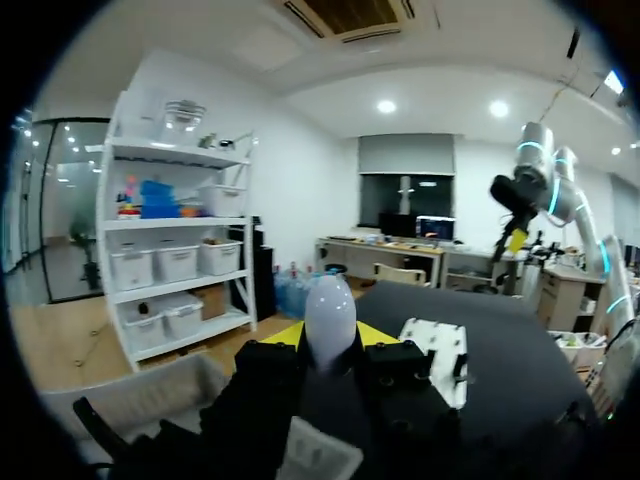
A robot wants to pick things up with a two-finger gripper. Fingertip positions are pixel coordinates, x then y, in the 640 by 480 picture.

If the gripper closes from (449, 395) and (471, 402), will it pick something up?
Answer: No

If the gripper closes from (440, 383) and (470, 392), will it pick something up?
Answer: Yes

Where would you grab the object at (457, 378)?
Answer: [[445, 385], [465, 391]]

